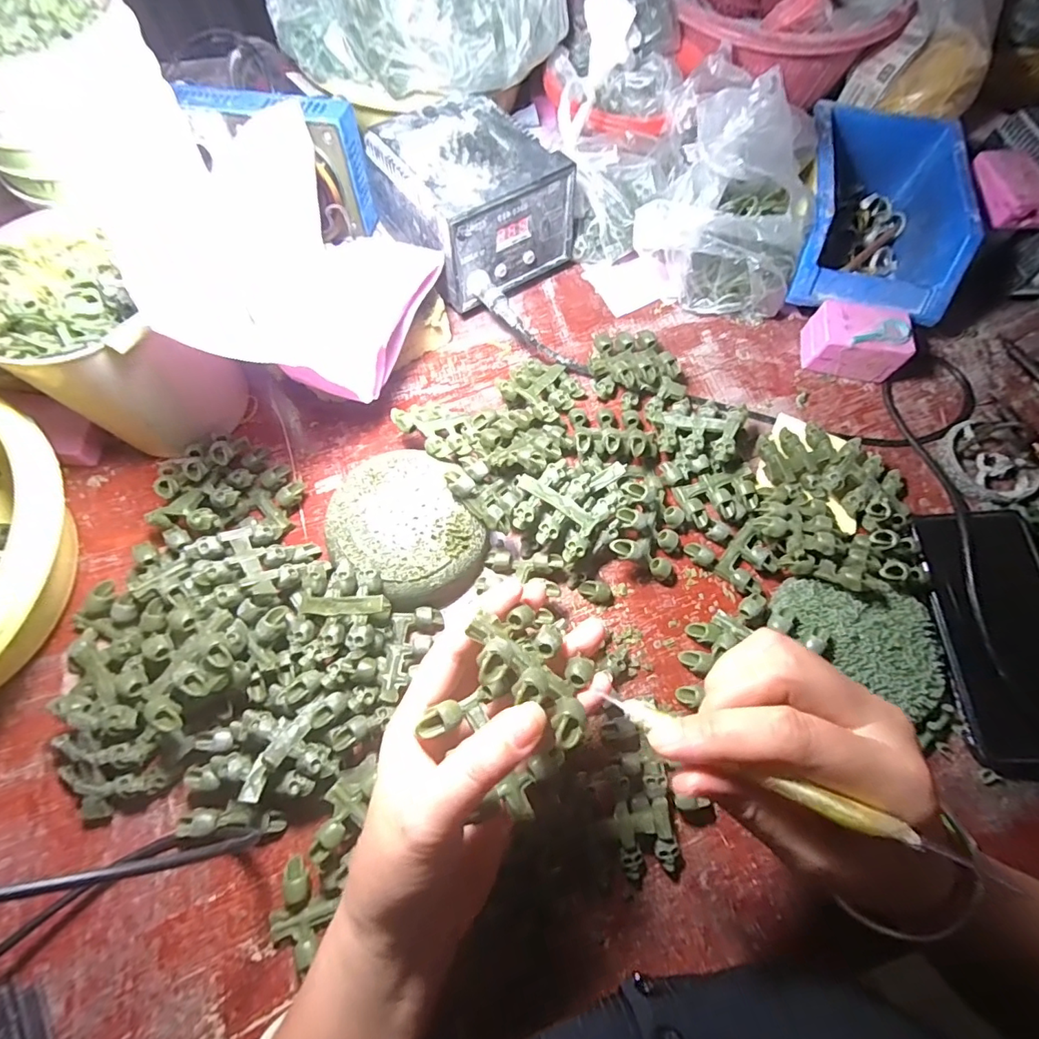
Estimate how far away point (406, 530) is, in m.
0.32
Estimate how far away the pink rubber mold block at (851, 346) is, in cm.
40.9
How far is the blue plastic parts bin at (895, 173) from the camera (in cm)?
43.6
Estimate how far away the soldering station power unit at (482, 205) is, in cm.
41.7
